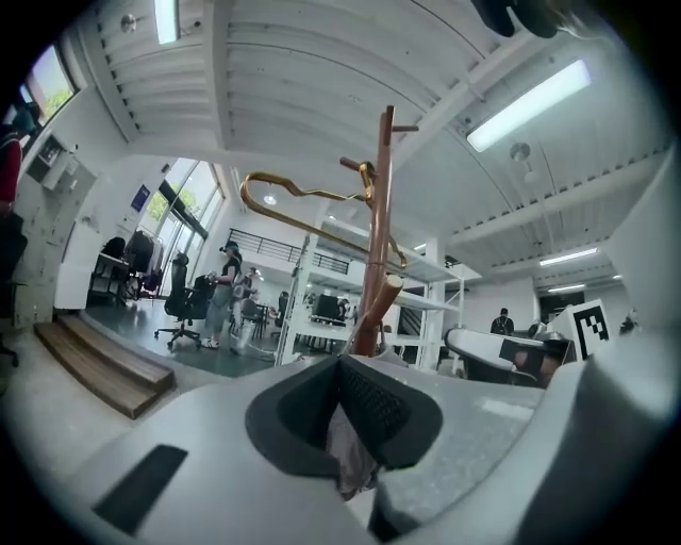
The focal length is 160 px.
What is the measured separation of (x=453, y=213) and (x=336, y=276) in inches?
86.94

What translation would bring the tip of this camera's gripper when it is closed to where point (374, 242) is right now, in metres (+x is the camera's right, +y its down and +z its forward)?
(0.044, -0.101, 0.134)

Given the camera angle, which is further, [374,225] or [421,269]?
[421,269]

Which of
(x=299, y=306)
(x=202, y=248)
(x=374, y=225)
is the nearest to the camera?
(x=374, y=225)

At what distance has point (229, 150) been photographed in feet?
4.70

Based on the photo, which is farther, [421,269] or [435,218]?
[435,218]

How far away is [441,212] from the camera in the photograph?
214.6 centimetres

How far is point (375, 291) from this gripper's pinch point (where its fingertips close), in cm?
12.2

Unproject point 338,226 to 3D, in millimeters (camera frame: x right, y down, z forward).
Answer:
(-13, -372, 1255)

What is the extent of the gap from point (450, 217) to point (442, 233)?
0.43 m

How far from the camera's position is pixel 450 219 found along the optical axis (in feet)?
7.34

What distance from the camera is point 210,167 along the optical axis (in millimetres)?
3399

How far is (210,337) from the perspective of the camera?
6.055 feet

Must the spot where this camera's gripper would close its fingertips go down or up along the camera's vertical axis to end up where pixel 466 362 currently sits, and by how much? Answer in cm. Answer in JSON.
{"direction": "down", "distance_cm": 4.8}

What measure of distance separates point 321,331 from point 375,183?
99.5 centimetres

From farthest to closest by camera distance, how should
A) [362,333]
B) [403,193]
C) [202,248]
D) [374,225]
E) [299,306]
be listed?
[202,248], [403,193], [299,306], [374,225], [362,333]

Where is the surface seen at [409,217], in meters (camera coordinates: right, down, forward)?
(1.093, -0.878, 2.373)

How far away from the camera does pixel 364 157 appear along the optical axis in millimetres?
1628

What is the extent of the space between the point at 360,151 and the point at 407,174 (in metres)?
0.61

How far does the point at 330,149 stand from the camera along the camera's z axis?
63.12 inches

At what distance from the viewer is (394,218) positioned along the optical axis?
2.35m

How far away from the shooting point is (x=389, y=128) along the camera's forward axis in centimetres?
28.6

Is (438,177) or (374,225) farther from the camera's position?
(438,177)

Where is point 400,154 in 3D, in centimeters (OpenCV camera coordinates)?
(58.8, -115.5, 131.3)

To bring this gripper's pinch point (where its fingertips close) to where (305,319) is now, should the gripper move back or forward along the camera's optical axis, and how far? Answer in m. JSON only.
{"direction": "forward", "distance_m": 1.260}

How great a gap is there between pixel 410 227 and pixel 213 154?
9.864 ft

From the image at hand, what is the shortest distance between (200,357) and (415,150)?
3290 mm
